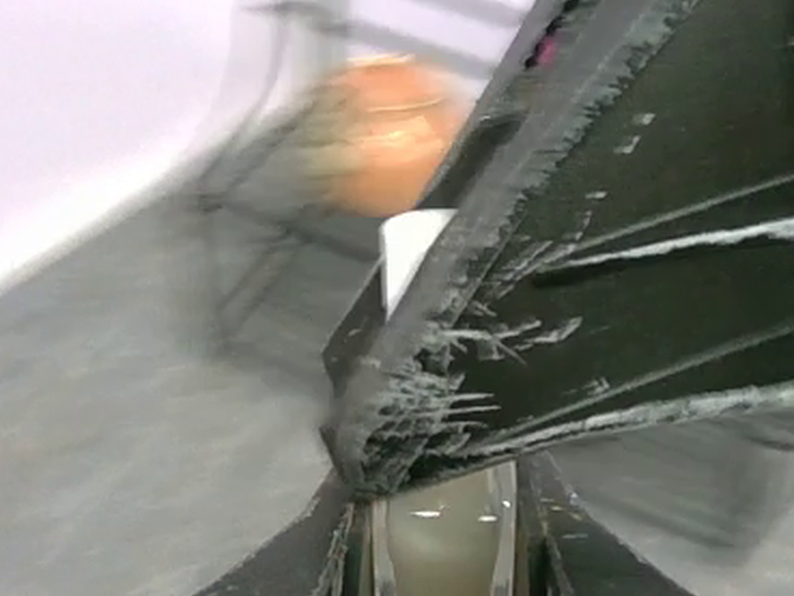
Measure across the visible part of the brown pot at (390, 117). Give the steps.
Actual size ≈ 11.9 cm
Opposite edges: (336, 205), (416, 62)
Size in the image = √((416 - 336)² + (205 - 62)²) = 164 px
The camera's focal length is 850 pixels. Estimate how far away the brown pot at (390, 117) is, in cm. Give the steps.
Distance from the camera = focal length × actual size / size in the image = 850 × 11.9 / 164 = 61.7 cm
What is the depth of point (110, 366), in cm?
64.9
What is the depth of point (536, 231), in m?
0.10
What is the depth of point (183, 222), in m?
0.76
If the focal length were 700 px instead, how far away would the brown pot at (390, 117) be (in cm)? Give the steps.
Distance from the camera = focal length × actual size / size in the image = 700 × 11.9 / 164 = 50.8 cm
